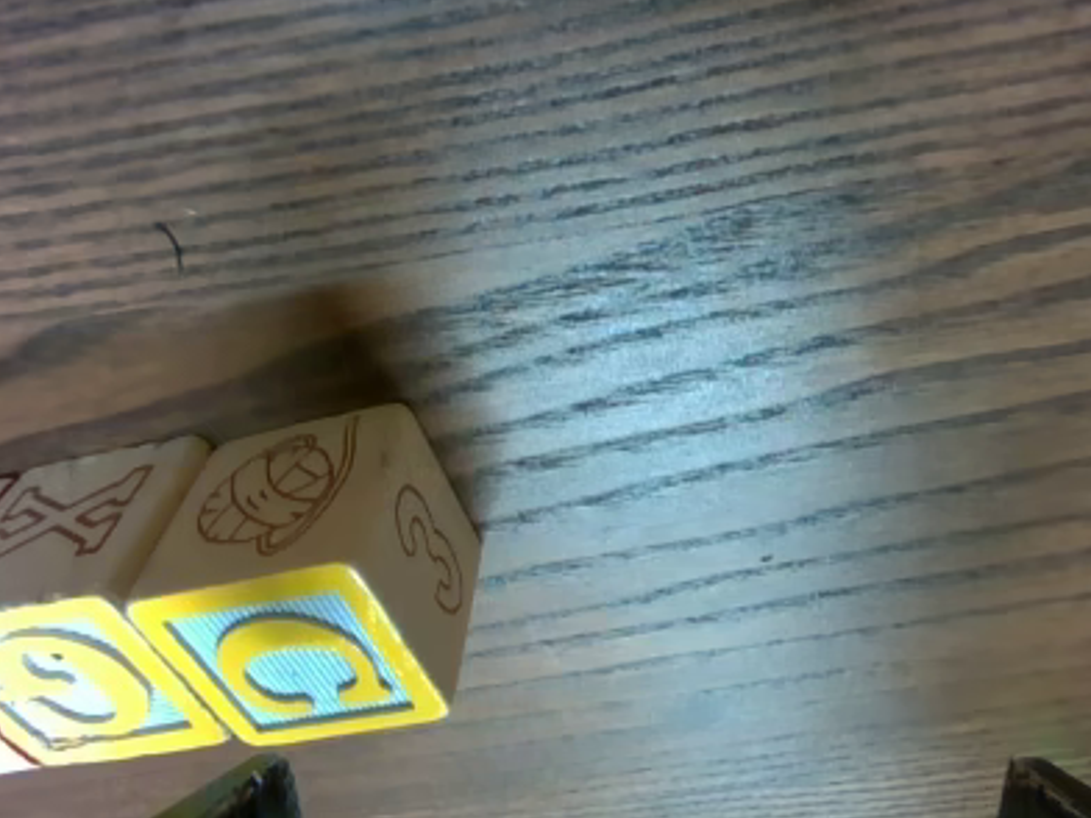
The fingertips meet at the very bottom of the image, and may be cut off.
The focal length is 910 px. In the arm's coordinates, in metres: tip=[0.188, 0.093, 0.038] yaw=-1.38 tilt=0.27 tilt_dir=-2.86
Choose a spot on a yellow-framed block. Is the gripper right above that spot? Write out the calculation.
Yellow-framed block: pixel (282, 644)
Where the gripper would land: (637, 499)
Error right in the image ~ -0.042 m
Error up in the image ~ 0.004 m
Image right, in the arm's axes = (cos(yaw), sin(yaw)) = (cos(-1.38), sin(-1.38)) = (0.190, -0.982)
Image up, in the arm's axes = (-sin(yaw), cos(yaw)) = (0.982, 0.190)
Move = error right * image right + error up * image up = -0.042 * (0.190, -0.982) + 0.004 * (0.982, 0.190) = (-0.004, 0.042) m
Target = tip + move = (0.188, 0.093) + (-0.004, 0.042) = (0.184, 0.135) m
Distance to move = sqrt((-0.004)**2 + 0.042**2) = 0.042 m
Lined up (within 0.02 m)? 0.042 >= 0.02, so no
